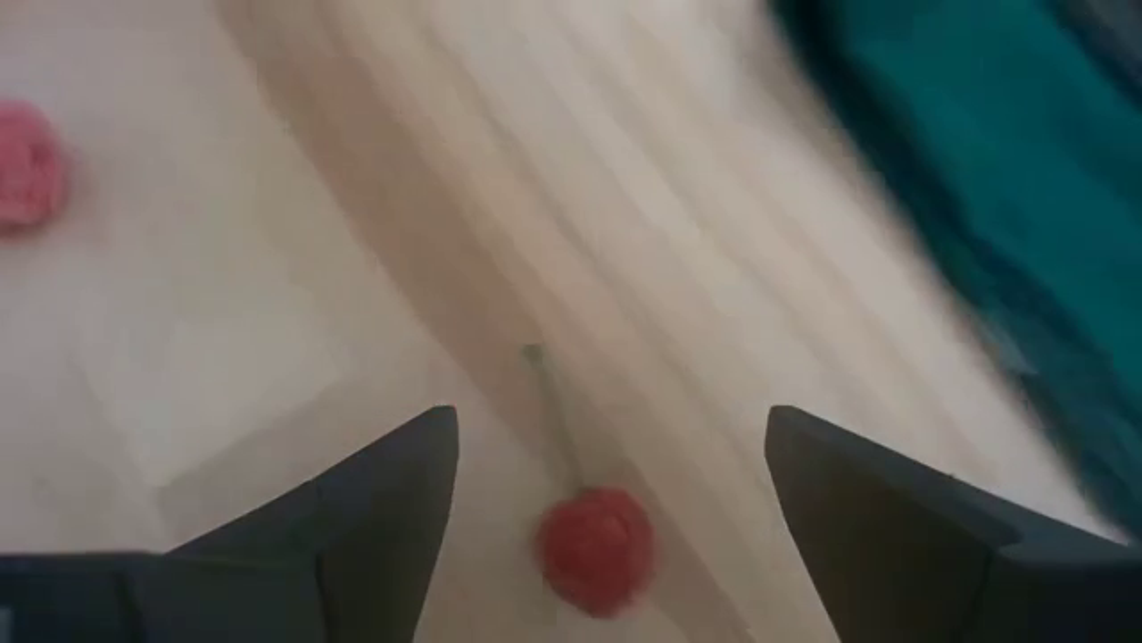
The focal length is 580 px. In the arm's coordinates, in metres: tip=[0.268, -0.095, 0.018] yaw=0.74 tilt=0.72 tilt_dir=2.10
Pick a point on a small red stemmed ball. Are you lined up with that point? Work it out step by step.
Small red stemmed ball: pixel (595, 547)
Where the gripper would land if lowered straight down: (578, 451)
Offset right in the image ≈ 0.001 m
Offset up in the image ≈ -0.023 m
Image right, in the arm's axes = (cos(yaw), sin(yaw)) = (cos(0.74), sin(0.74)) = (0.738, 0.674)
Image up, in the arm's axes = (-sin(yaw), cos(yaw)) = (-0.674, 0.738)
Move = offset right × image right + offset up × image up = 0.001 × (0.738, 0.674) + (-0.023) × (-0.674, 0.738) = (0.016, -0.016) m
Goal = tip + move = (0.268, -0.095) + (0.016, -0.016) = (0.284, -0.111) m
Length of the move = √(0.016² + (-0.016)²) = 0.023 m
Lined up (within 0.02 m)? 0.023 ≥ 0.02, so no
